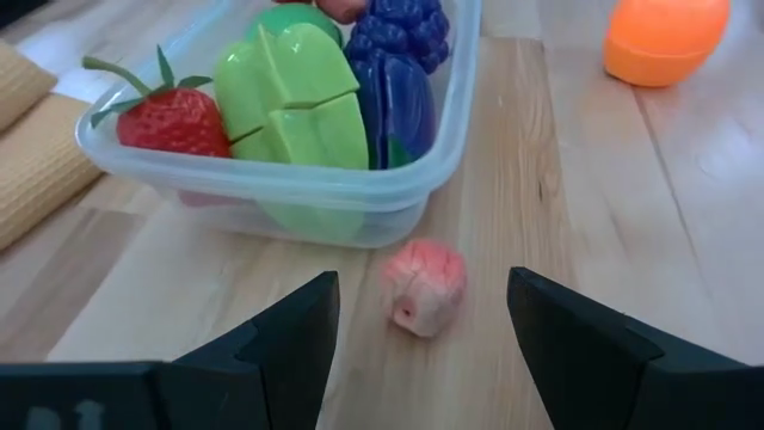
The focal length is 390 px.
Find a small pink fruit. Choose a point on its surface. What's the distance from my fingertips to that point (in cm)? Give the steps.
Where the fingertips would meet: pixel (421, 287), depth ≈ 11.0 cm
Small pink fruit: pixel (425, 272), depth ≈ 11.7 cm
Forward = object depth − fingertip depth = 11.7 − 11.0 = 0.7 cm
Right of the fingertips ≈ 0.2 cm
Down from the fingertips ≈ -0.3 cm
Total distance = √(forward² + right² + down²) = √(0.7² + 0.2² + (-0.3)²) = 0.8 cm
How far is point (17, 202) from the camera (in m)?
0.158
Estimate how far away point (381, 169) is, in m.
0.143
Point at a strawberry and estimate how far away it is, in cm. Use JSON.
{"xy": [171, 120], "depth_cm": 11.8}
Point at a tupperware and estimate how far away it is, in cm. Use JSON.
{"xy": [312, 203], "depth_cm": 10.8}
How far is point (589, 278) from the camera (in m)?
0.139
